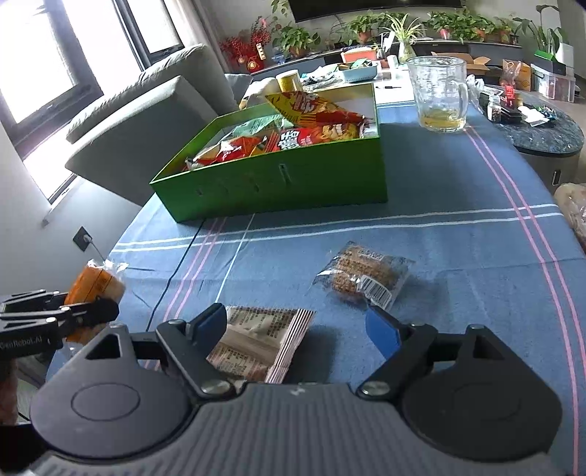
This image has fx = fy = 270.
(1) Tell me if the surface at (81, 110) is farther away than the surface at (408, 212).
Options: Yes | No
Solution: Yes
(2) How much distance separates the camera from the surface at (204, 369)?
Options: 3.1 centimetres | 6.3 centimetres | 1.5 centimetres
Solution: 6.3 centimetres
(3) Compute the depth of the surface at (176, 367) in camera coordinates.
Options: 4.1 centimetres | 10.0 centimetres | 6.4 centimetres
Solution: 6.4 centimetres
(4) What depth would a depth sensor at the camera report for the surface at (138, 40)?
Options: 202.7 centimetres | 128.9 centimetres
Solution: 128.9 centimetres
(5) Which is farther from the spot the photo was taken from, the surface at (452, 122) or the surface at (436, 305)?
Options: the surface at (436, 305) | the surface at (452, 122)
Solution: the surface at (452, 122)
(6) The surface at (138, 40) from the surface at (204, 369), distance?
Options: 136.1 centimetres | 83.7 centimetres | 221.4 centimetres | 51.4 centimetres
Solution: 221.4 centimetres
